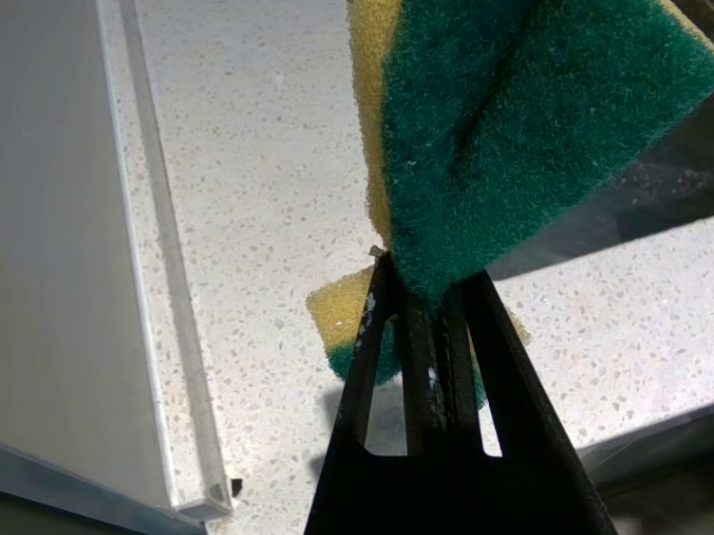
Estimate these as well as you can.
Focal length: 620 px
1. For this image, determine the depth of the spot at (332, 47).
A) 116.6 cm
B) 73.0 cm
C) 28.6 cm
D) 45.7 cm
D)
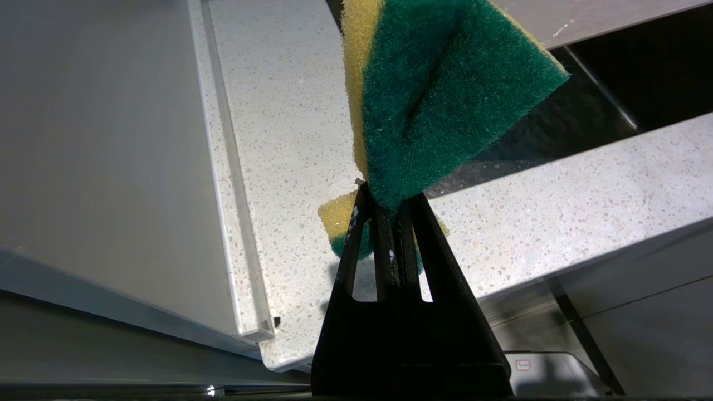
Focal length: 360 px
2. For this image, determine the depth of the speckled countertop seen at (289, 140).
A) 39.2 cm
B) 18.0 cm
A)
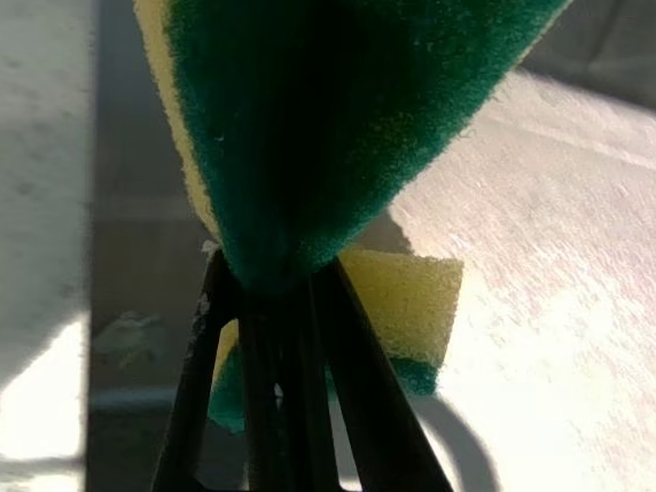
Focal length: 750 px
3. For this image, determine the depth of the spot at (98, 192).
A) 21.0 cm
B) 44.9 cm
A)
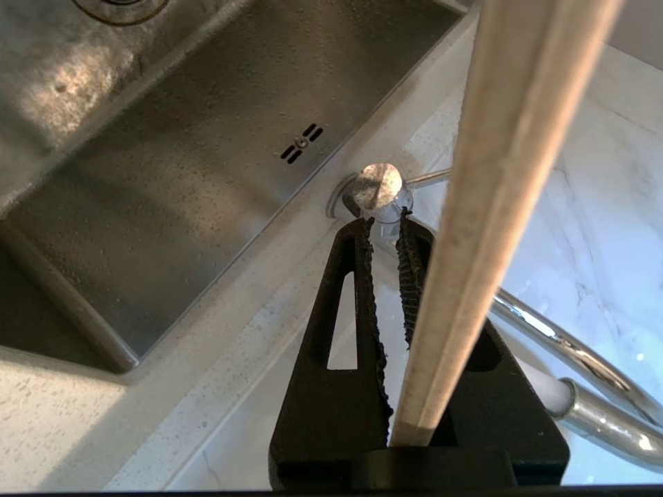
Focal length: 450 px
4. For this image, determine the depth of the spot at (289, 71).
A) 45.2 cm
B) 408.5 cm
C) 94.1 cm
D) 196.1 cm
A)
